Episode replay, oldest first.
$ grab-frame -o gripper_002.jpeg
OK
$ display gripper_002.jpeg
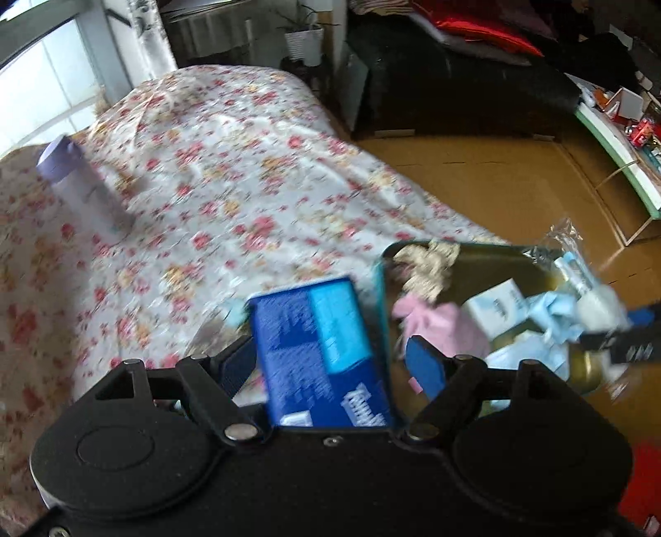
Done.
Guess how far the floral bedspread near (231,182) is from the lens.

roughly 41.8 centimetres

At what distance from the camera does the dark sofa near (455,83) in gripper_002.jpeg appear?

roughly 83.3 centimetres

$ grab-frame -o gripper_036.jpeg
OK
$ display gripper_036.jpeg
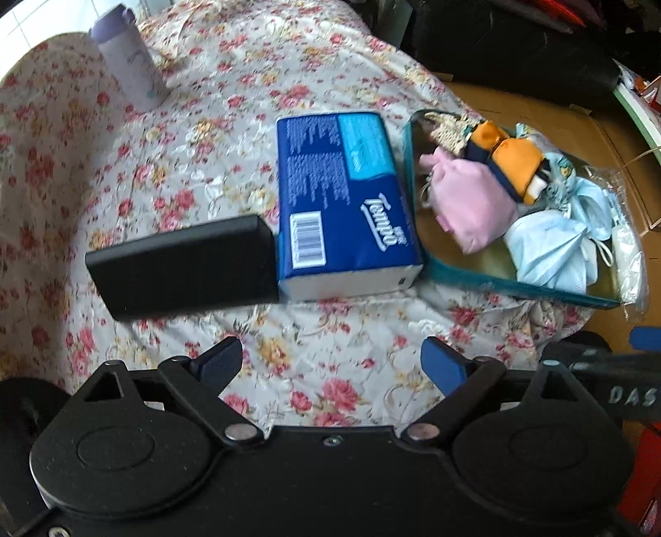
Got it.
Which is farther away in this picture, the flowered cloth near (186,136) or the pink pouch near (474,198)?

the flowered cloth

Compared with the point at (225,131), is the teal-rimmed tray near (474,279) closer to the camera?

yes

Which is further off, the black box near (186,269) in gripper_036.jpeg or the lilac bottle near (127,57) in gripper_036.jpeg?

the lilac bottle

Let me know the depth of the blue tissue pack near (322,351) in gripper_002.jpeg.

roughly 24.2 centimetres

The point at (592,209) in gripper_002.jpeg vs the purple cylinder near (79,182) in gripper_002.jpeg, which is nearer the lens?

the purple cylinder near (79,182) in gripper_002.jpeg

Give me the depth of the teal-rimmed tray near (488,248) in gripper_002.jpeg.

roughly 35.3 centimetres

